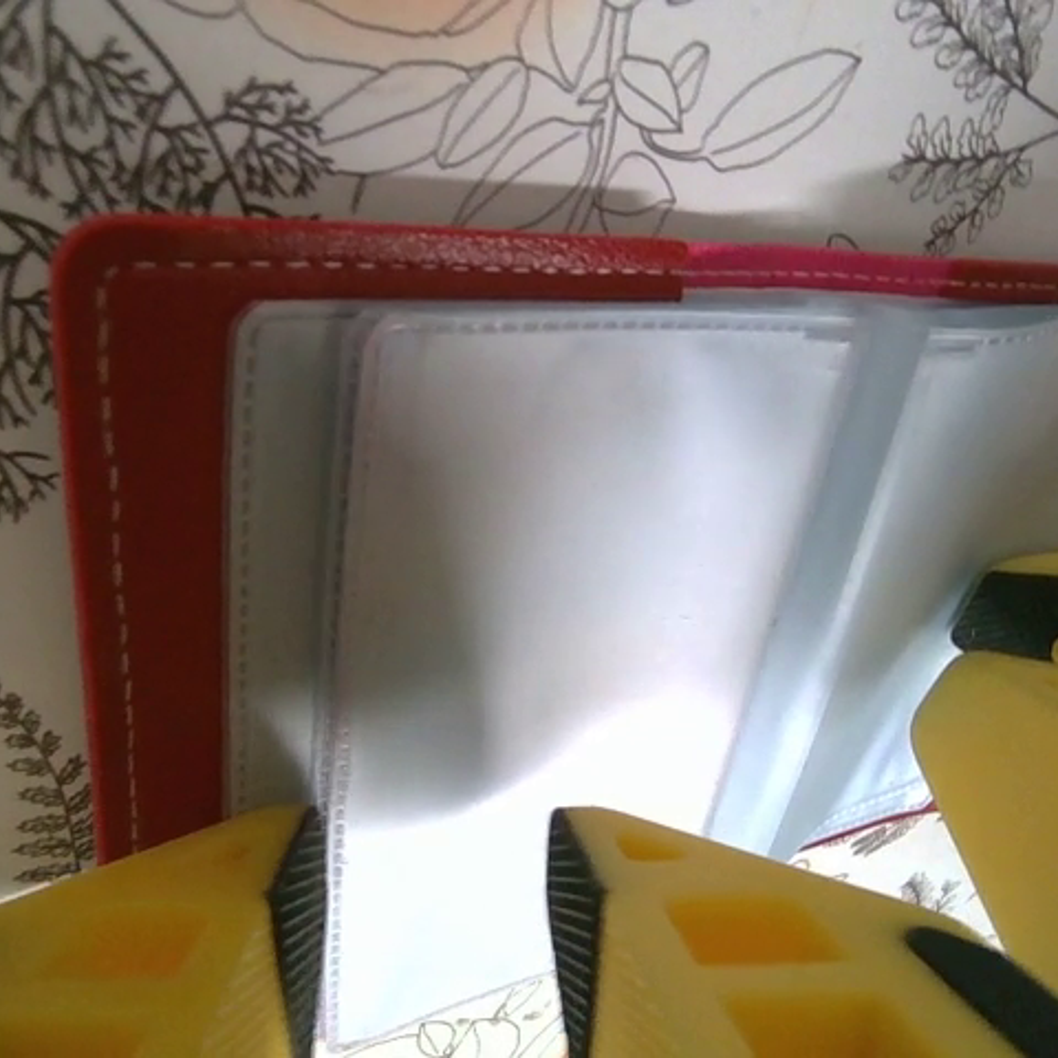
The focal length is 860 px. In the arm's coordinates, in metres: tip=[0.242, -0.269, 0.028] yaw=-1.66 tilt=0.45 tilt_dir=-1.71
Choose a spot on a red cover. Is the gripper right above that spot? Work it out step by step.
Red cover: pixel (153, 292)
Spot straight below the gripper: (409, 798)
Error right in the image ≈ -0.019 m
Error up in the image ≈ 0.060 m
Image right, in the arm's axes = (cos(yaw), sin(yaw)) = (cos(-1.66), sin(-1.66)) = (-0.089, -0.996)
Image up, in the arm's axes = (-sin(yaw), cos(yaw)) = (0.996, -0.089)
Move = error right × image right + error up × image up = -0.019 × (-0.089, -0.996) + 0.060 × (0.996, -0.089) = (0.061, 0.014) m
New position = tip + move = (0.242, -0.269) + (0.061, 0.014) = (0.303, -0.255) m
Length of the move = √(0.061² + 0.014²) = 0.063 m
Lined up (within 0.02 m)? 0.063 ≥ 0.02, so no
